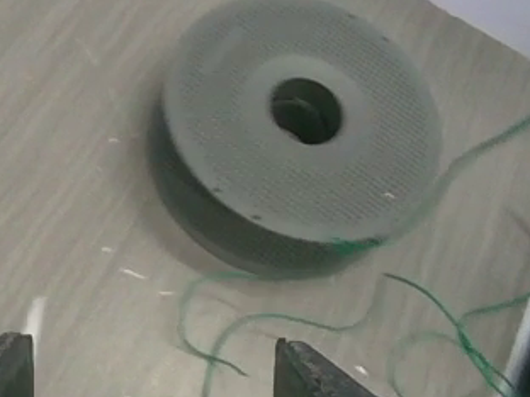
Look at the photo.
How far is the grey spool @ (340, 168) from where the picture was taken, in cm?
About 49 centimetres
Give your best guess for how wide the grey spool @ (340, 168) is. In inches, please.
About 7 inches
